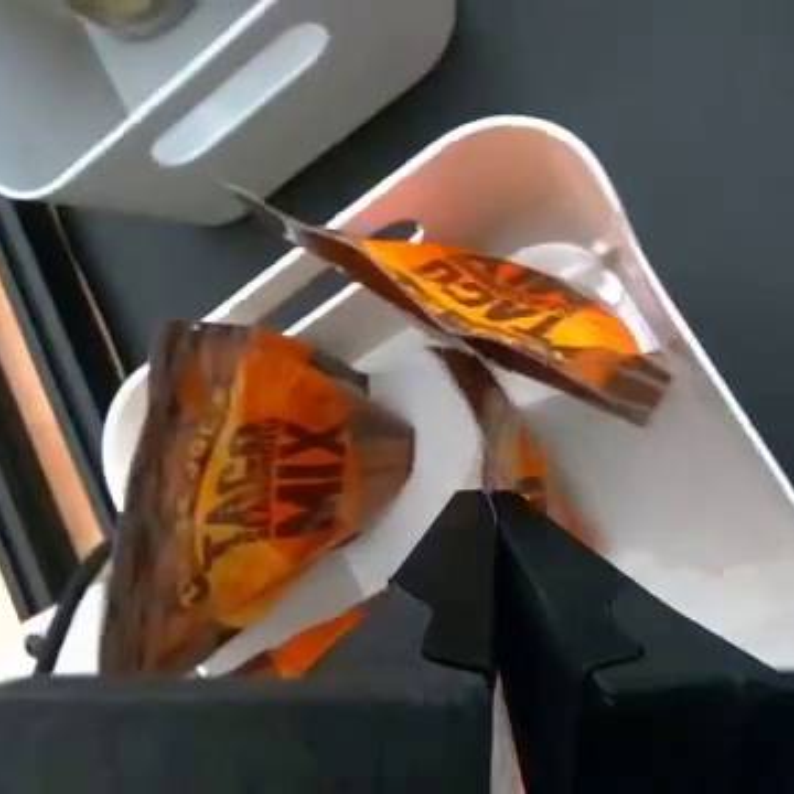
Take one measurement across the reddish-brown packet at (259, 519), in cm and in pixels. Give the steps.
True size ~ 7.3 cm
Endpoints: (237, 632), (295, 340)
Size in pixels = sqrt((295 - 237)**2 + (632 - 340)**2) = 298 px
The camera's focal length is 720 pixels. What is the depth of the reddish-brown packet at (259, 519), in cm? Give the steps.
Distance = focal length * true size / size in pixels = 720 * 7.3 / 298 = 17.6 cm
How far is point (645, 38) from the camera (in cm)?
21.3
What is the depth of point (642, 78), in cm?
21.4
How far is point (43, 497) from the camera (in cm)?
29.1
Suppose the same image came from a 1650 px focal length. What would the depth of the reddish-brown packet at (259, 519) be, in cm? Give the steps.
Distance = focal length * true size / size in pixels = 1650 * 7.3 / 298 = 40.4 cm
